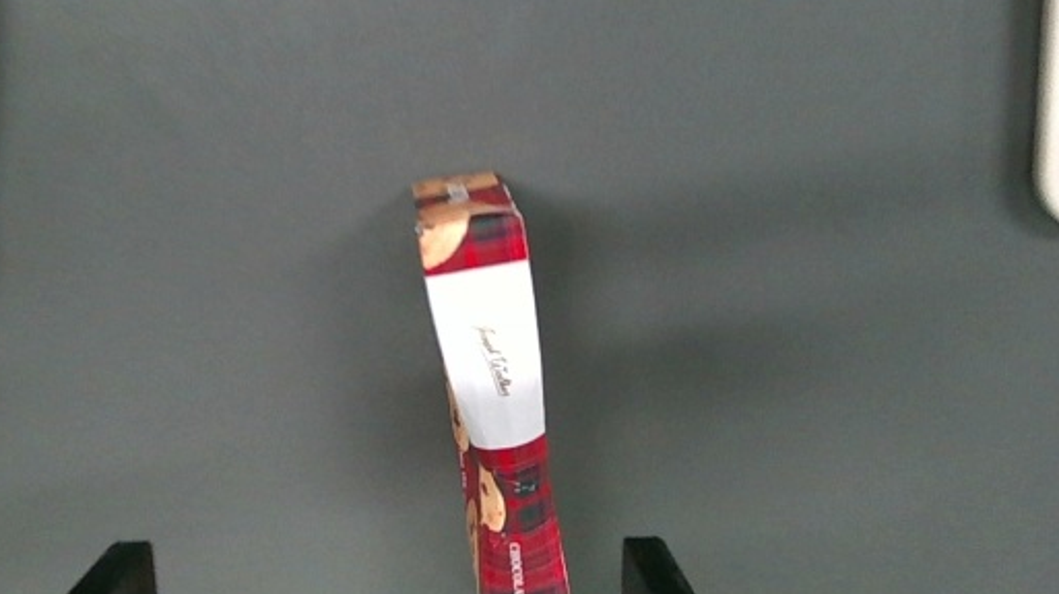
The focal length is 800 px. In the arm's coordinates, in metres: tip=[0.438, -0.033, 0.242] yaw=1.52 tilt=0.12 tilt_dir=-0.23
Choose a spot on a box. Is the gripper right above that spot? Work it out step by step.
Box: pixel (498, 440)
Where the gripper would land: (423, 253)
Gap right in the picture ≈ 0.032 m
Gap up in the picture ≈ -0.047 m
Picture right, in the arm's axes = (cos(yaw), sin(yaw)) = (cos(1.52), sin(1.52)) = (0.051, 0.999)
Picture up, in the arm's axes = (-sin(yaw), cos(yaw)) = (-0.999, 0.051)
Move = gap right · picture right + gap up · picture up = 0.032 · (0.051, 0.999) + (-0.047) · (-0.999, 0.051) = (0.049, 0.030) m
Target = tip + move = (0.438, -0.033) + (0.049, 0.030) = (0.487, -0.003) m
Distance to move = √(0.049² + 0.030²) = 0.057 m
Lined up (within 0.02 m)? 0.057 ≥ 0.02, so no
